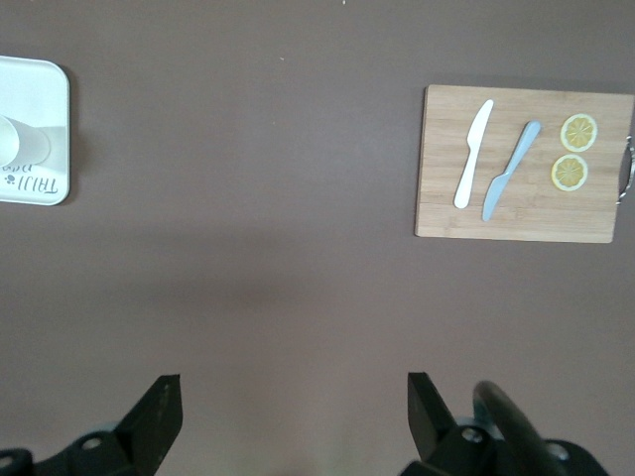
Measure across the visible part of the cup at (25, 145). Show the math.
True size ≈ 5.8 cm
Edges: (25, 124), (25, 164)
Size in the image = 164 - 124 = 40 px
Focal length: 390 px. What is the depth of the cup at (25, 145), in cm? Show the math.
Depth = focal length · true size / size in the image = 390 · 5.8 / 40 = 56.5 cm
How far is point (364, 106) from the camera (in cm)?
61.0
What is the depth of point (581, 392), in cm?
68.7
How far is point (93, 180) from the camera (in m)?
0.617
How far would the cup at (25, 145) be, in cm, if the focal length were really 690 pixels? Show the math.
Depth = focal length · true size / size in the image = 690 · 5.8 / 40 = 100.0 cm
